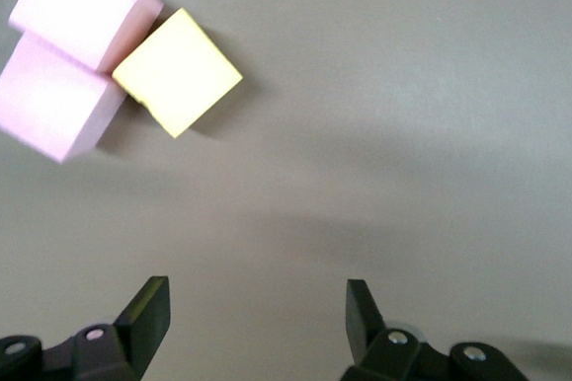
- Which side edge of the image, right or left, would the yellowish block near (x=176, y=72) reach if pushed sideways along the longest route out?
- right
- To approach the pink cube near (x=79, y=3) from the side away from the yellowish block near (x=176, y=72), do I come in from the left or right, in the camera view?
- left
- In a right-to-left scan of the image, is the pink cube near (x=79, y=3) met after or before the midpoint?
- after
